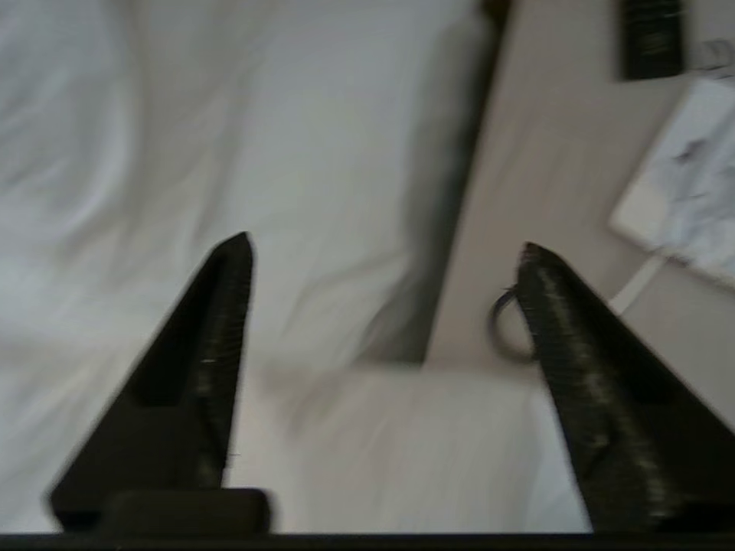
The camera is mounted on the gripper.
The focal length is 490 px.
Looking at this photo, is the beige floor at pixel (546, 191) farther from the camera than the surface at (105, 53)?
Yes

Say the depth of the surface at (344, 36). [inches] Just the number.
15.5

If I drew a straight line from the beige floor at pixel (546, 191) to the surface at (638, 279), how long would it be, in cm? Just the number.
9.7

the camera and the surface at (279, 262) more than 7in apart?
Yes

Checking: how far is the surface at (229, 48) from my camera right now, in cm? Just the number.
36.3

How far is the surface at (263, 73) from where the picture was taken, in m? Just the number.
0.385

